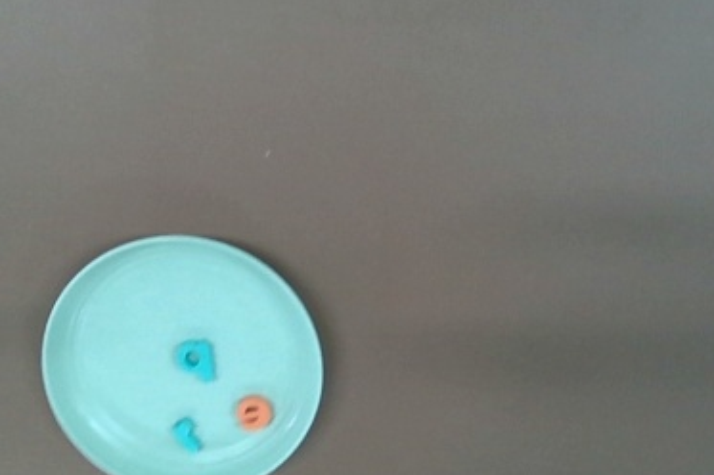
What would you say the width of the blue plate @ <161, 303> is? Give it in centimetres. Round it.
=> About 20 cm across.
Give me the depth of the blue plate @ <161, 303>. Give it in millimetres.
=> 527 mm, roughly.
